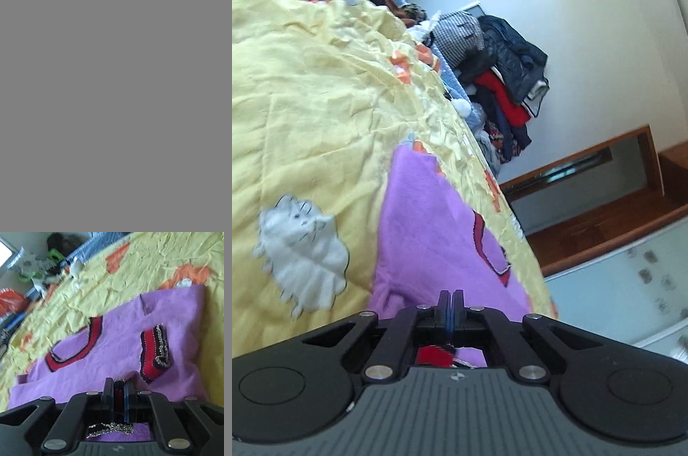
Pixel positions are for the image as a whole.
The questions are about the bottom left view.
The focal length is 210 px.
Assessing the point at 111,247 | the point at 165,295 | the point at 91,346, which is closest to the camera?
the point at 165,295

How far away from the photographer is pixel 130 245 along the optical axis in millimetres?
548

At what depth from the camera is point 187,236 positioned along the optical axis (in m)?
0.351

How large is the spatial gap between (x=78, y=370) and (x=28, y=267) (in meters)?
2.412

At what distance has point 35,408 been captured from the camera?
0.272 ft

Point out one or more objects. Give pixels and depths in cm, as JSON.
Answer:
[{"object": "purple sweater", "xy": [120, 341], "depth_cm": 30.6}]

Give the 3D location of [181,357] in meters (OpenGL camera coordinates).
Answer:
(0.069, -0.014, -0.203)

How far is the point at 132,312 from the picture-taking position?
0.330 metres

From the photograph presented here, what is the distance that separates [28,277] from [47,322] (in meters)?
2.036

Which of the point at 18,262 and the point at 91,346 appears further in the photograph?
the point at 18,262

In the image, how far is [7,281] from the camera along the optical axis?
2.322 metres

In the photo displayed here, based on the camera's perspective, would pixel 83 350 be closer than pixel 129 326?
No

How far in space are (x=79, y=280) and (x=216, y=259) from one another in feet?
1.694

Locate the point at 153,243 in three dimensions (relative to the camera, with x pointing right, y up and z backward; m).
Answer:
(0.095, 0.234, -0.446)

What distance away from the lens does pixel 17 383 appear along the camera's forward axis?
19.70 inches

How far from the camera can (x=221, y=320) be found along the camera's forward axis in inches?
7.94

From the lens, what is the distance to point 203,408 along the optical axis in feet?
0.267

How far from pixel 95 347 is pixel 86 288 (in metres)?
0.284
